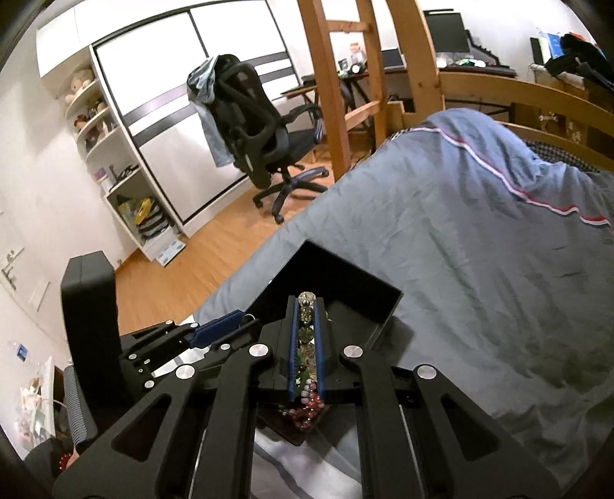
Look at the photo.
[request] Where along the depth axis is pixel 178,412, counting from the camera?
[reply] 4.3 cm
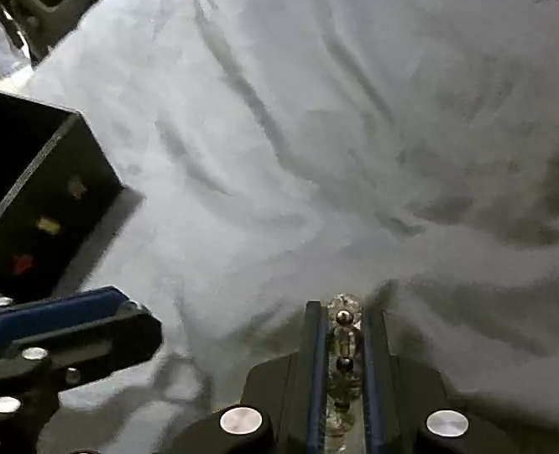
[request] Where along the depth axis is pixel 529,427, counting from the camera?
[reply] 11.1 cm
